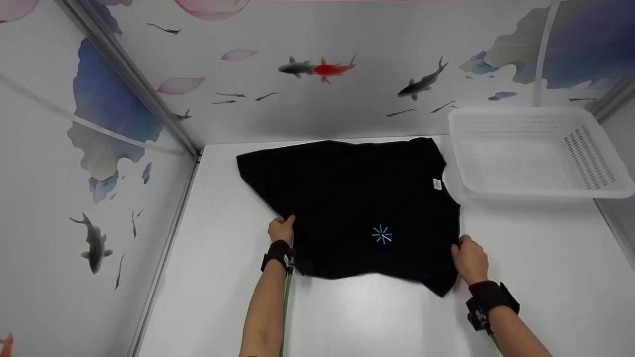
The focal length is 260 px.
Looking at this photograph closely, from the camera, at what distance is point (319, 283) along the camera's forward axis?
639 mm

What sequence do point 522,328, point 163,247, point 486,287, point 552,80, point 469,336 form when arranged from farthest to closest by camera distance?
point 163,247, point 552,80, point 469,336, point 486,287, point 522,328

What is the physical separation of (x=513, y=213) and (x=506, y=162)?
0.482 feet

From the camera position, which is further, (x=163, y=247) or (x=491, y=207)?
(x=163, y=247)

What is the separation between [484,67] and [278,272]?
0.663 meters

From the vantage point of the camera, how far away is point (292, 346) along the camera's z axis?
57.3cm

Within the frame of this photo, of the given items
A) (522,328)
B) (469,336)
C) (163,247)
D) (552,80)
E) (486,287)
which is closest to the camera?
(522,328)

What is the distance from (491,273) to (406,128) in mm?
433

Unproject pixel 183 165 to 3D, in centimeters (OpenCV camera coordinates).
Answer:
(-44.4, -4.2, 90.5)

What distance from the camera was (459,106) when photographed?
728 millimetres

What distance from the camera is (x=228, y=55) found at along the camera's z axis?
63.2 cm

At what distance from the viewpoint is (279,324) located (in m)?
0.416

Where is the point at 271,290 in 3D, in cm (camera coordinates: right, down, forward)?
(-7.0, 19.2, 45.1)

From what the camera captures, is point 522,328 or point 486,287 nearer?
point 522,328

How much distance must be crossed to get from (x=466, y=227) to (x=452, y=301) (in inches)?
7.30

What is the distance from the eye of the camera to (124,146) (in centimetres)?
66.1

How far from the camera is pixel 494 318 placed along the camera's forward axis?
1.445 feet

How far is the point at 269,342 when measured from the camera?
0.377m

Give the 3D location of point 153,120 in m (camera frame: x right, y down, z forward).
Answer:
(-0.458, -0.165, 0.756)

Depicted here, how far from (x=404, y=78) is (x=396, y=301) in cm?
53.8

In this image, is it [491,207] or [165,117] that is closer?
[491,207]

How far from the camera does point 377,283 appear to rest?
0.620 m

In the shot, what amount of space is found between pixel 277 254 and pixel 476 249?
0.421 metres
